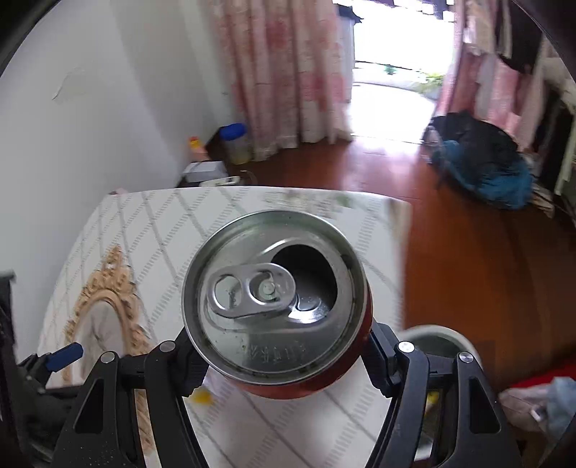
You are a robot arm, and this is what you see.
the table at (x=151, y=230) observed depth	27 centimetres.
